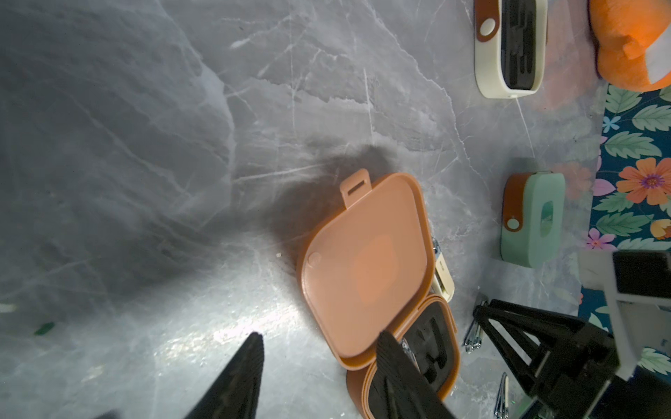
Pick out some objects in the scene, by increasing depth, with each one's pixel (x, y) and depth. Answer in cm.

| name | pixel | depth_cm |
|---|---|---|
| orange plastic case | [368, 269] | 15.5 |
| green plastic case | [533, 203] | 26.7 |

